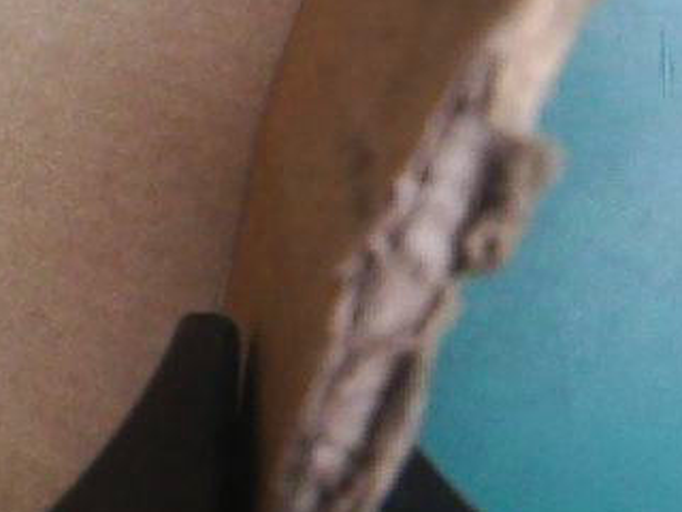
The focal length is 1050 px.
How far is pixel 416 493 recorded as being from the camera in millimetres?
87

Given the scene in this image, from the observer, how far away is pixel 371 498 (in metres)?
0.085

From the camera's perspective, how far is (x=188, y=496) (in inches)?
3.31

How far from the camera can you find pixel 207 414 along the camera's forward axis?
3.81 inches

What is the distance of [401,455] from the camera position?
92mm
